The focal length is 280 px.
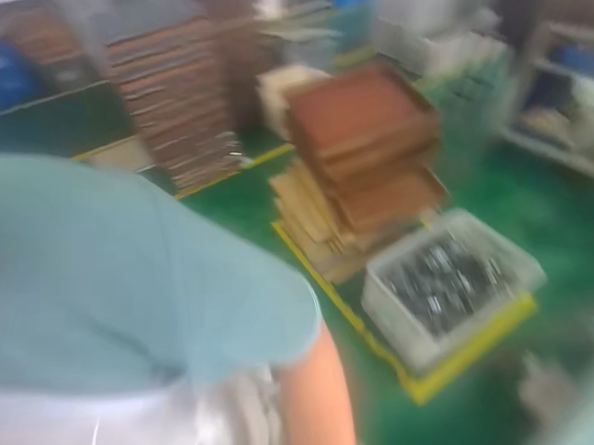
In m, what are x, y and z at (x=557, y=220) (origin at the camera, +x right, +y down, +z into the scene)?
(1.075, -0.009, 1.153)

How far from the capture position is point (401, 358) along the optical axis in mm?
1046

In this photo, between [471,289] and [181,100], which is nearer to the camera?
[471,289]

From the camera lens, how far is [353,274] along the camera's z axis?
1.190 metres

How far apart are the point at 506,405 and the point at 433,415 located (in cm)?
27.0

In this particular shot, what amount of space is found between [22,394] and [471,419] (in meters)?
1.428

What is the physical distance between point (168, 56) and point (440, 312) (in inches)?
61.21

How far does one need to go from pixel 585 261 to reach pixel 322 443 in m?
1.373

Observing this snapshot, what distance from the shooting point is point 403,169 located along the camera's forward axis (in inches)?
39.32

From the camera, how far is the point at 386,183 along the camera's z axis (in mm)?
1017

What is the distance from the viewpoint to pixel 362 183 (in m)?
0.988

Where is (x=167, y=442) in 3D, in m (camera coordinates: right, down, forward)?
(-0.090, 0.152, 0.193)

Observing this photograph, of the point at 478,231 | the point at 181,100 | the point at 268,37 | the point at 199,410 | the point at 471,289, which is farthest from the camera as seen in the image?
the point at 268,37

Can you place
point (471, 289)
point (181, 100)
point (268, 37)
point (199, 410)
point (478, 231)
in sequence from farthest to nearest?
point (268, 37)
point (181, 100)
point (478, 231)
point (471, 289)
point (199, 410)

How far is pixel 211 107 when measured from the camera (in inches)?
60.45

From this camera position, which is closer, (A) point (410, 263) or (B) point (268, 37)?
(A) point (410, 263)

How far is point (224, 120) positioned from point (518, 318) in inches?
68.22

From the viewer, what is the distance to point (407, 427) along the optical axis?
1.172m

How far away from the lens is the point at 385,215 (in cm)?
107.0

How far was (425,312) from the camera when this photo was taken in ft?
3.474

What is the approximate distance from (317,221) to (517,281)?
0.813 meters

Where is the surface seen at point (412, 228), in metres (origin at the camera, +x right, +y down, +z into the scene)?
(0.462, 0.025, 1.119)

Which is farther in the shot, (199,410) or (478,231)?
(478,231)
